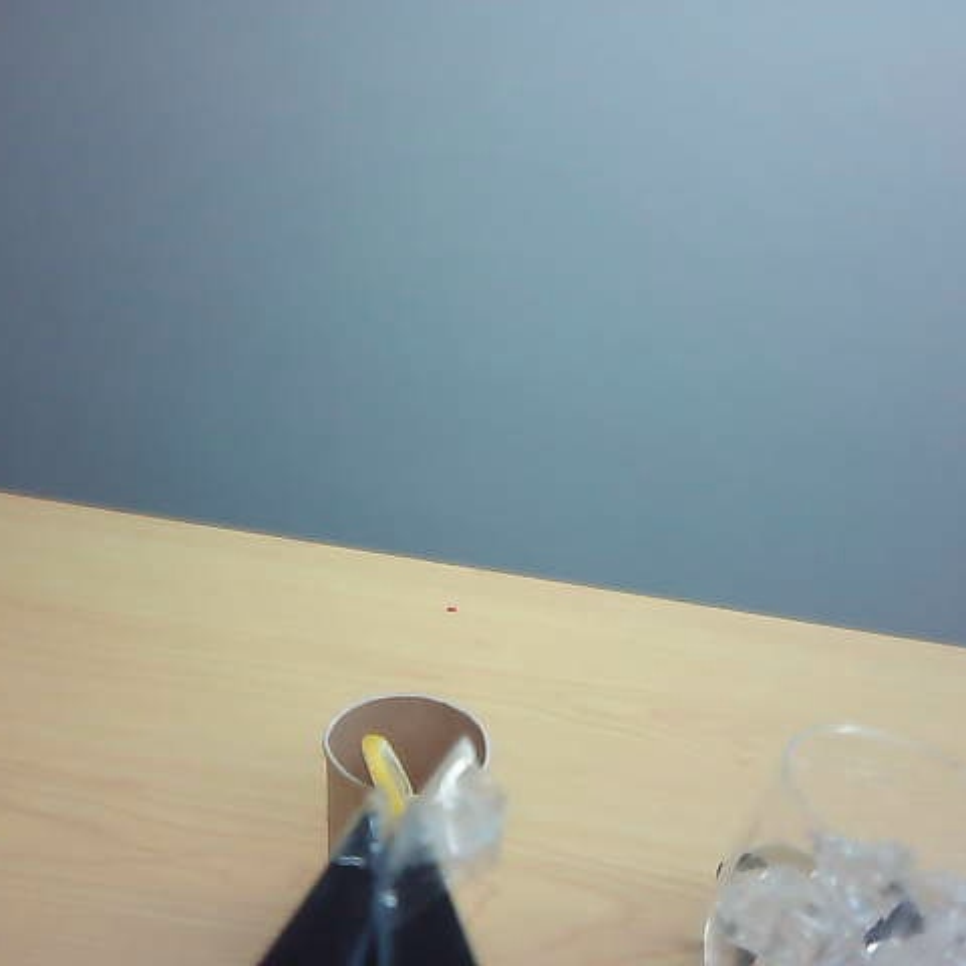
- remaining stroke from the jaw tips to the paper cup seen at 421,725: 27 cm
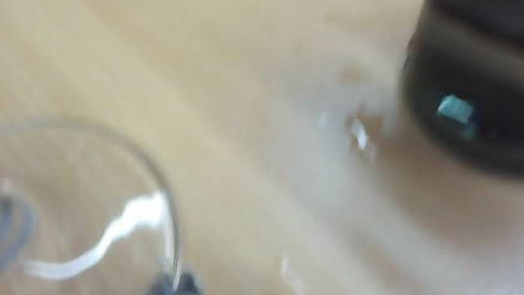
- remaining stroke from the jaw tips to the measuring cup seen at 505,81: 3 cm
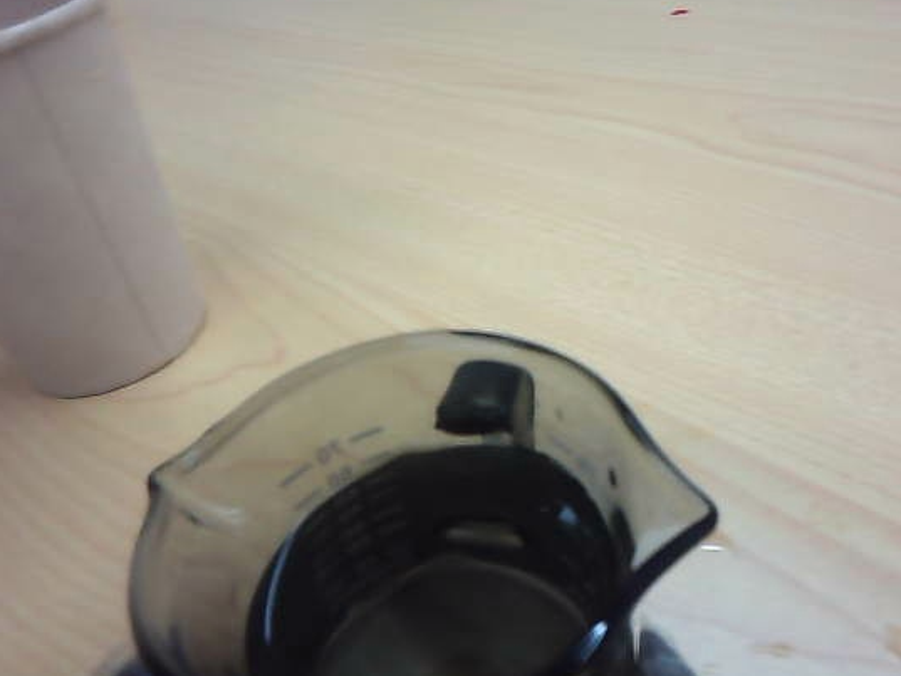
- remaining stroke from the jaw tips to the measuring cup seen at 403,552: 4 cm
